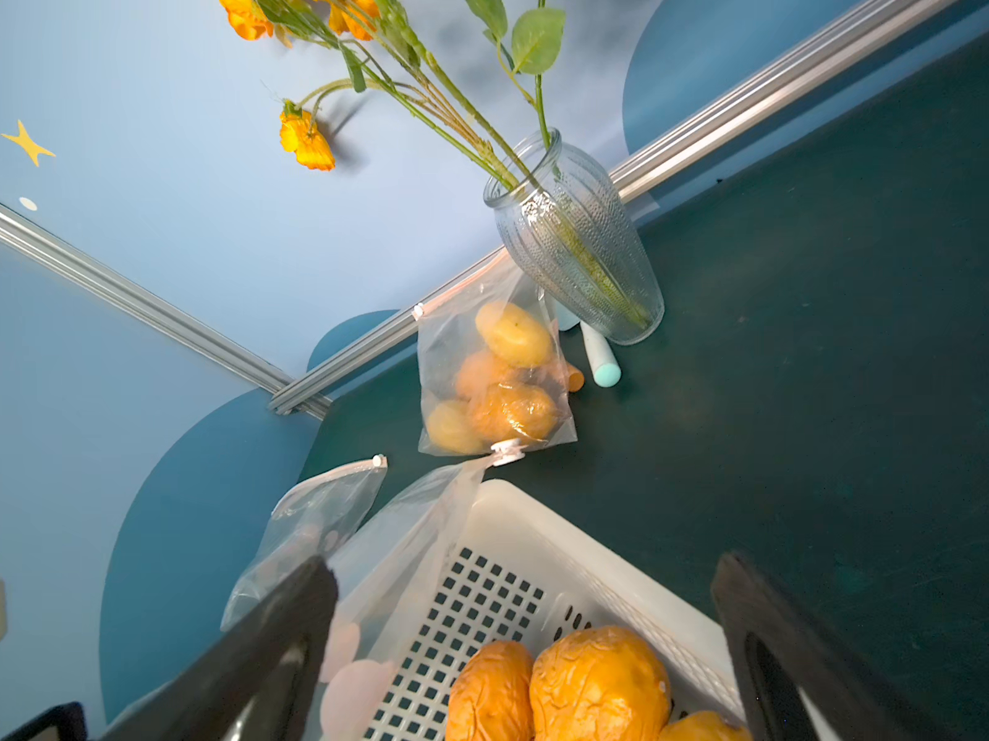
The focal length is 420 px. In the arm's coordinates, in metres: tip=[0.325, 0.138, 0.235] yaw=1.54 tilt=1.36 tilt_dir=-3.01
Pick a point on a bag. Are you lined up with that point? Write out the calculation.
Bag: pixel (494, 372)
Going straight down, the gripper lands at: (789, 735)
Gap right in the picture ≈ -0.147 m
Gap up in the picture ≈ 0.279 m
Picture right, in the arm's axes = (cos(yaw), sin(yaw)) = (cos(1.54), sin(1.54)) = (0.031, 1.000)
Picture up, in the arm's axes = (-sin(yaw), cos(yaw)) = (-1.000, 0.031)
Move = gap right × picture right + gap up × picture up = -0.147 × (0.031, 1.000) + 0.279 × (-1.000, 0.031) = (-0.284, -0.138) m
Goal = tip + move = (0.325, 0.138) + (-0.284, -0.138) = (0.041, 0.000) m
Distance to move = √((-0.284)² + (-0.138)²) = 0.316 m
Lined up (within 0.02 m)? 0.316 ≥ 0.02, so no
